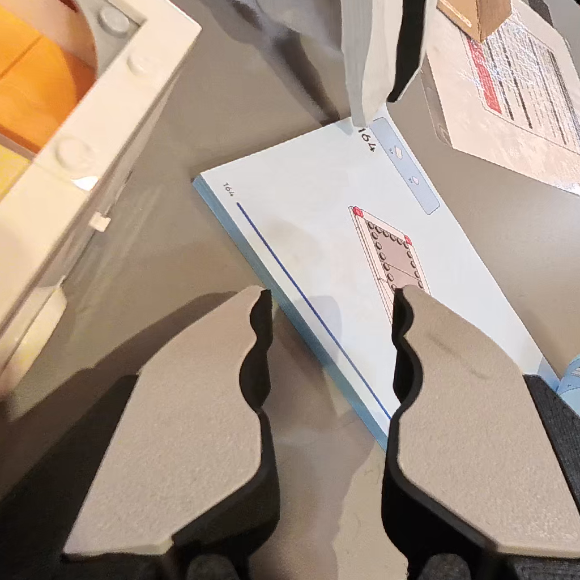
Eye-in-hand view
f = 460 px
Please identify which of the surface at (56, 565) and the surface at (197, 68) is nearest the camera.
surface at (56, 565)
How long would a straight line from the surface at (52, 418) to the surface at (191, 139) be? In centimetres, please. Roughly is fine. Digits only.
11
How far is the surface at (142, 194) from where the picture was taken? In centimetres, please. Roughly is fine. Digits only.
16
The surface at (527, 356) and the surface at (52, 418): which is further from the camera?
surface at (527, 356)
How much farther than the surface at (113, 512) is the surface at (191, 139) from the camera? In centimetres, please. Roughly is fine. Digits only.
11
